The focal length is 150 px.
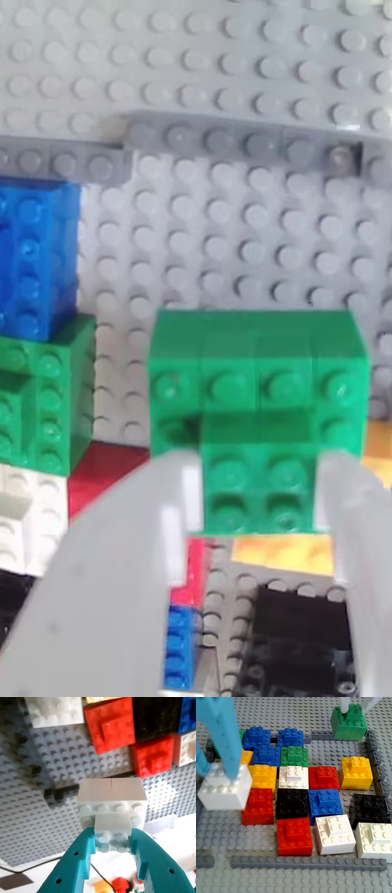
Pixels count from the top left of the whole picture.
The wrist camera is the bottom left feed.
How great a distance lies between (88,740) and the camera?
125mm

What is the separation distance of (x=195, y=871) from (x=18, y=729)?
53.6cm

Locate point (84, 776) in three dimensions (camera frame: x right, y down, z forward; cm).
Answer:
(-1.2, -1.7, 14.5)

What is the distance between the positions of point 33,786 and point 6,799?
0.03 metres

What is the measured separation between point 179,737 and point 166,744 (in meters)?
0.01

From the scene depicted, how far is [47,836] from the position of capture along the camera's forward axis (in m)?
0.20

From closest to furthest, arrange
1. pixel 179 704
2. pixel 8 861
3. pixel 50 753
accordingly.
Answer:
1. pixel 179 704
2. pixel 50 753
3. pixel 8 861

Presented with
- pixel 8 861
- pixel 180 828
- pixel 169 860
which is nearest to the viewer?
pixel 169 860

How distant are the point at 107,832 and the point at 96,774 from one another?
2.40 inches

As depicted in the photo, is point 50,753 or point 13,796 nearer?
point 50,753

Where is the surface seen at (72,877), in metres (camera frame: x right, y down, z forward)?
(-0.013, 0.041, 0.074)

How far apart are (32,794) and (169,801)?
16.0 cm

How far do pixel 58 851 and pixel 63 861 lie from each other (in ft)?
0.50

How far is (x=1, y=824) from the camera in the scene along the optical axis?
171mm

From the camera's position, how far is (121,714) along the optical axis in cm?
9.8

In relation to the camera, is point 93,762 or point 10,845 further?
point 10,845

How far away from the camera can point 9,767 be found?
0.424ft

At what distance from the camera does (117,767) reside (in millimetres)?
147

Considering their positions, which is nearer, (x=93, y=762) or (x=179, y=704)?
(x=179, y=704)

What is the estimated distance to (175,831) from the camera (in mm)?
254

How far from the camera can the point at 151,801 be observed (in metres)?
0.19

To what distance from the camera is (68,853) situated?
9.2 cm

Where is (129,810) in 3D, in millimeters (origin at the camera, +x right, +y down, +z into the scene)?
(24, 12, 114)
